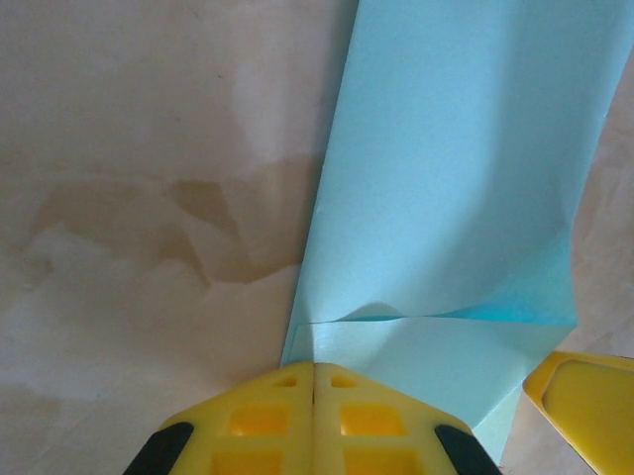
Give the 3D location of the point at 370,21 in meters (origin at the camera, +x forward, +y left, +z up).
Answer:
(0.078, -0.012, 0.045)

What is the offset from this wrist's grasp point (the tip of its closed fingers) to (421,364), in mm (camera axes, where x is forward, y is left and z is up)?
(17, -31, -1)

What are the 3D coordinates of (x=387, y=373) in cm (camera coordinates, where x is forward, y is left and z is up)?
(10.6, -2.1, -3.6)

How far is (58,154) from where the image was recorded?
61 mm

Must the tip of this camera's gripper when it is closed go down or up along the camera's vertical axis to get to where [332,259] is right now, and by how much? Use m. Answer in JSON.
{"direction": "up", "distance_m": 0.030}

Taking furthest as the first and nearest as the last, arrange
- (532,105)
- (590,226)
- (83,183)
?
(590,226), (532,105), (83,183)

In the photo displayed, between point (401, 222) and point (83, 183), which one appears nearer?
point (83, 183)

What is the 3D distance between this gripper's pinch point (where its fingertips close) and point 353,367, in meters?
0.012

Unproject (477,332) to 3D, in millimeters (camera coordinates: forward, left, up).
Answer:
(119, -51, -28)

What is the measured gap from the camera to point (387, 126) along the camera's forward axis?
0.284 ft

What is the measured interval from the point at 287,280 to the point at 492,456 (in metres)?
0.114

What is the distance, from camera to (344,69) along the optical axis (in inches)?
3.11

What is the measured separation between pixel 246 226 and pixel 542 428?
0.491 ft

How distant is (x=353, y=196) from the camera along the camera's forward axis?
0.285 ft

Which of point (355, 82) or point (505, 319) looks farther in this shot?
point (505, 319)

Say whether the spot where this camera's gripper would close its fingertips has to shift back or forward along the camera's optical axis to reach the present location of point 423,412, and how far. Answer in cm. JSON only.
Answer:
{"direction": "back", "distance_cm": 2.6}

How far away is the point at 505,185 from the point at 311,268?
0.206 ft

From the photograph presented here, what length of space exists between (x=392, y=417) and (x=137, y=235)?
0.184ft

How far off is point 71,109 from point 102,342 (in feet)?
0.134

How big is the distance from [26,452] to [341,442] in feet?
0.189

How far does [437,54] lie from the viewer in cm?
8.7

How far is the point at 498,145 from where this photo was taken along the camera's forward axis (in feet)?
0.339

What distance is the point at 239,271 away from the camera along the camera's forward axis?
0.080 meters

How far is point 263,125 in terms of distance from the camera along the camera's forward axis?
7.5cm

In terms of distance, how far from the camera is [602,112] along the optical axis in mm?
120

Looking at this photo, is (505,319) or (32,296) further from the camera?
(505,319)

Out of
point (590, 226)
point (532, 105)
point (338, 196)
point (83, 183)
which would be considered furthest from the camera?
point (590, 226)
